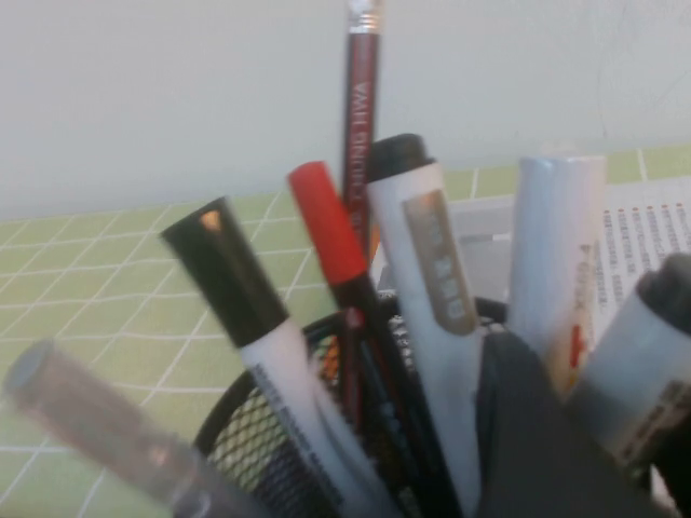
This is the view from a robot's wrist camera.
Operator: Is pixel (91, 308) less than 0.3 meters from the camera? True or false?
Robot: False
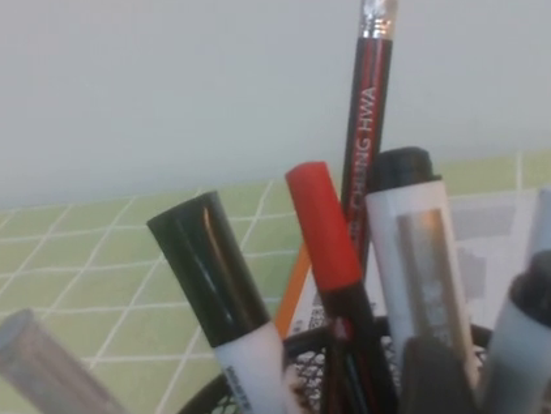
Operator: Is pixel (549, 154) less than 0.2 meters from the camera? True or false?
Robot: False
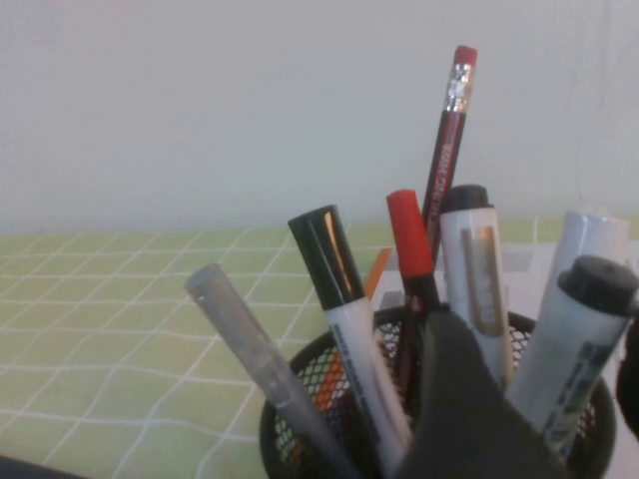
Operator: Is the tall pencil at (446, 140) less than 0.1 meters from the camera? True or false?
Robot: False
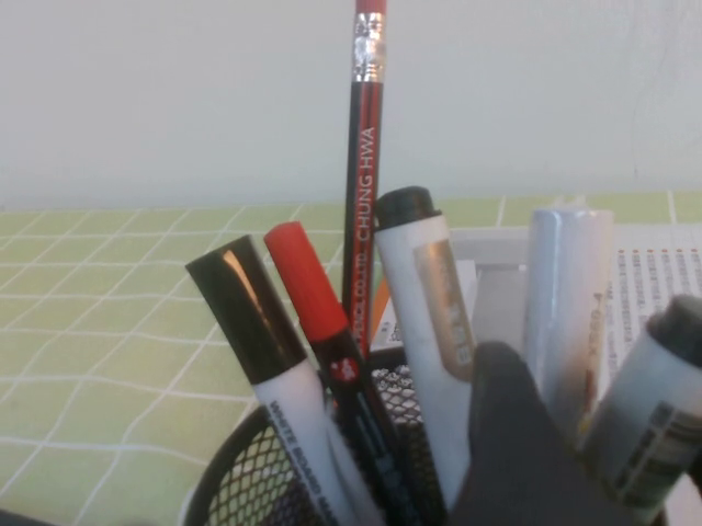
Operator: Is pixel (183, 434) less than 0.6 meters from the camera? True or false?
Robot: True
